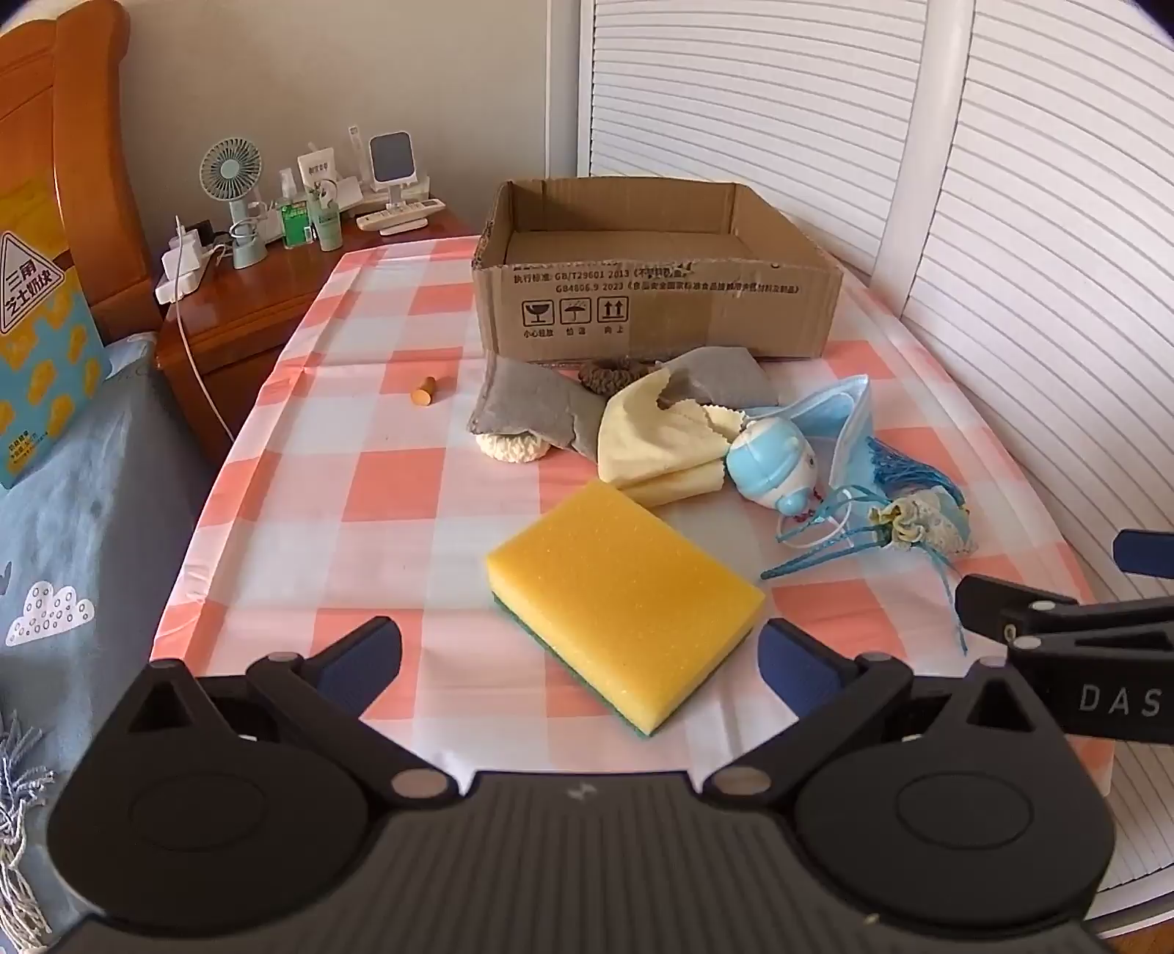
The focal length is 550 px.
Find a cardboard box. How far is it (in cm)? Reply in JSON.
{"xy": [617, 266], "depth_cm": 31.7}
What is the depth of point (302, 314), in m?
0.592
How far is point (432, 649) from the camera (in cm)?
22.7
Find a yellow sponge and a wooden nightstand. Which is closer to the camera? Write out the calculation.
Yellow sponge: pixel (625, 601), depth ≈ 20.9 cm
Wooden nightstand: pixel (242, 316), depth ≈ 56.1 cm
Comparison: 20.9 < 56.1
Answer: yellow sponge
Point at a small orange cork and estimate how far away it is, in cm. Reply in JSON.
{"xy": [425, 389], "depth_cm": 34.2}
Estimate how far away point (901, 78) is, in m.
0.369
